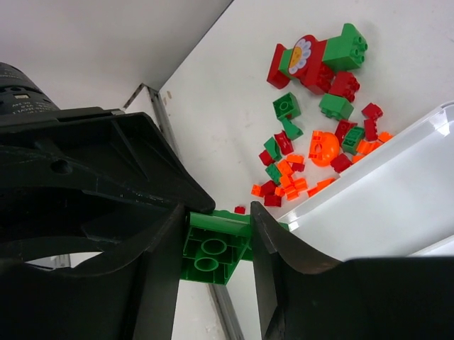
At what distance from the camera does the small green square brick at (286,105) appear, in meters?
Estimated at 0.420 meters.
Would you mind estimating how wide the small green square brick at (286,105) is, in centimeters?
Around 3.5 centimeters, I'd say.
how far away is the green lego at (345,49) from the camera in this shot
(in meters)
Estimated at 0.336 meters.
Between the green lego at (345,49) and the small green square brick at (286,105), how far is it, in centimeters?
11.2 centimeters
